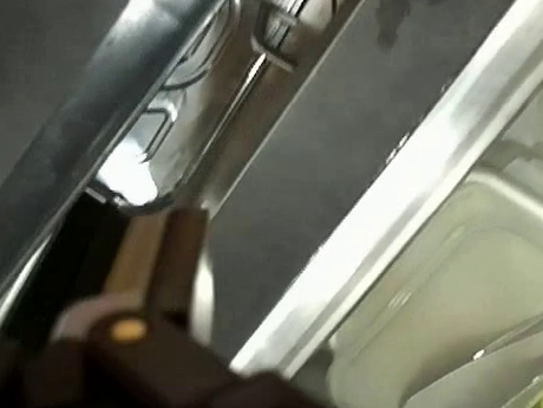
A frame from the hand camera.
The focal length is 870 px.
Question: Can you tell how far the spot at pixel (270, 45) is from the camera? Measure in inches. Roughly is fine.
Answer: 18 in

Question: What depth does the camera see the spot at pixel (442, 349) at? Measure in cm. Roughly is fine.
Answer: 61 cm

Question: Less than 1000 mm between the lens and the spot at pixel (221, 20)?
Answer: yes

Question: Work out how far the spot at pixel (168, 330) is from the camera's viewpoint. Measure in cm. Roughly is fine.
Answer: 12 cm

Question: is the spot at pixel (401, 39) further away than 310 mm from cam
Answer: yes

